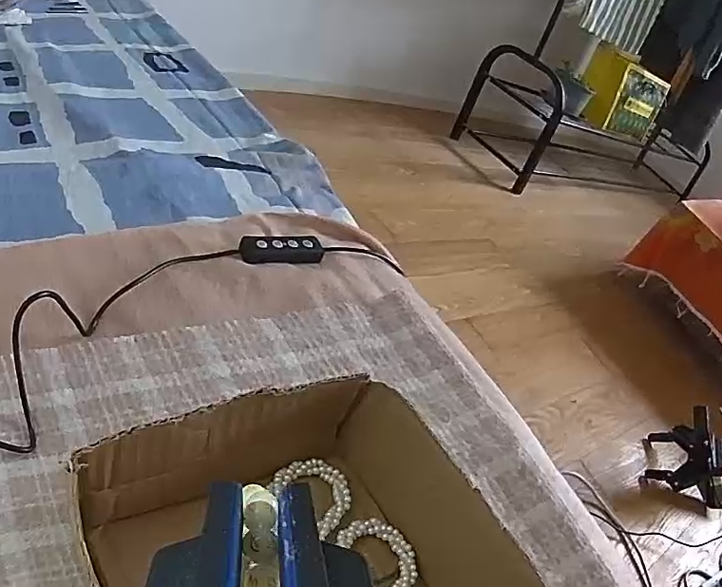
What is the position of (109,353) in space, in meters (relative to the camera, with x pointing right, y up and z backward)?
(-0.148, -0.034, -0.322)

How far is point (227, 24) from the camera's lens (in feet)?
4.711

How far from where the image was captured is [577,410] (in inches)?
40.03

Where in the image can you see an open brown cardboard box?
(452,457)

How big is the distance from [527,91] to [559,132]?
49.2cm

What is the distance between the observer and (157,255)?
0.405m

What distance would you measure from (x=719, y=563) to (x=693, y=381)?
21.58 inches

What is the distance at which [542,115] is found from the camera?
5.271 feet

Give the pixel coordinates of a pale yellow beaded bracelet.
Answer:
(258, 585)

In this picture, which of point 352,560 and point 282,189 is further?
point 282,189

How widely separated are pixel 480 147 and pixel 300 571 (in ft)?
6.360

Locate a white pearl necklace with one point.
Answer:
[374,529]

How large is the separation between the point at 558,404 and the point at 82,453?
937mm

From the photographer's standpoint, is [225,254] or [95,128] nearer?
[225,254]

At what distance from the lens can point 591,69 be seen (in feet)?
5.993

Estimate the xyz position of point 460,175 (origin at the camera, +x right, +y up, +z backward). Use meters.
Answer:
(0.289, 0.338, -1.644)

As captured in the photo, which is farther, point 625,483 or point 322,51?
point 322,51

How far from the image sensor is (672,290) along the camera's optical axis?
4.715 ft

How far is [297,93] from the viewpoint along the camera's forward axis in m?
1.710

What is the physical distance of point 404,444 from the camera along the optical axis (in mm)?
293
